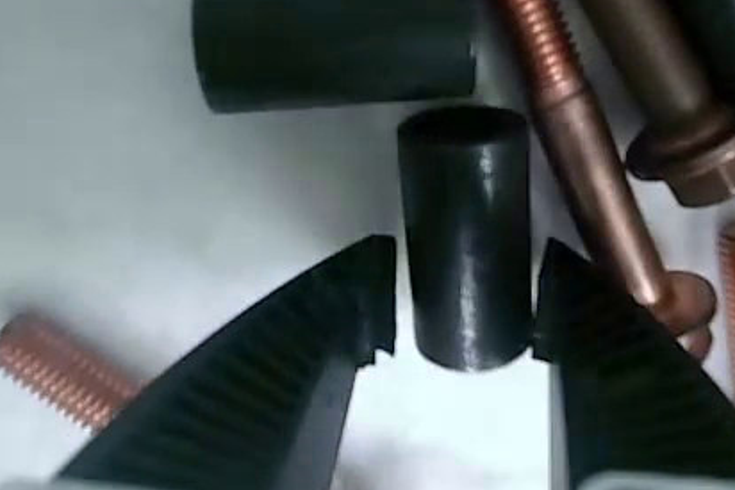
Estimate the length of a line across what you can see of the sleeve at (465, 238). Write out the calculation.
True size ≈ 1.7 cm
Edges: (406, 239), (531, 238)
Apparent size = √((531 - 406)² + (239 - 238)²) = 125 px
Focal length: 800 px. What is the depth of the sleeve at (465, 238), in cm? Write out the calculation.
Depth = focal length · true size / apparent size = 800 · 1.7 / 125 = 10.9 cm
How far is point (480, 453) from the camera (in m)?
0.135
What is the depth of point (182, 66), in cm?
11.2
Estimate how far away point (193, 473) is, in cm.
8.5
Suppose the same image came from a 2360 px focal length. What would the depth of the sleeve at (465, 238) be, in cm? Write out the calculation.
Depth = focal length · true size / apparent size = 2360 · 1.7 / 125 = 32.1 cm
